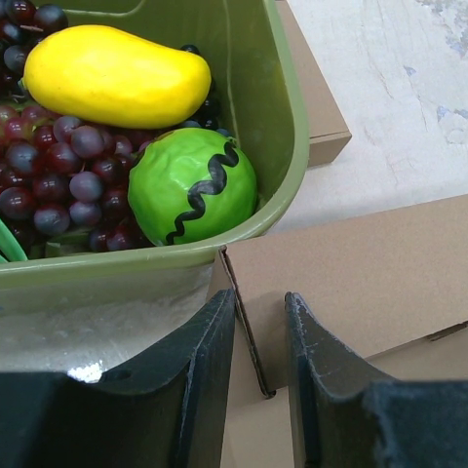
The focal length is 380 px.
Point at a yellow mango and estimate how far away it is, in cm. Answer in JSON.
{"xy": [91, 72], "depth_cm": 23.9}
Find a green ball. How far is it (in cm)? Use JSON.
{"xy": [192, 182], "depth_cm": 21.1}
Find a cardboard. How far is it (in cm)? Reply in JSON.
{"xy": [329, 132], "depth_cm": 35.2}
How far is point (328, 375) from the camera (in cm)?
7.2
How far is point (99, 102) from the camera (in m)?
0.245
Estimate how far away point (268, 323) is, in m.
0.144
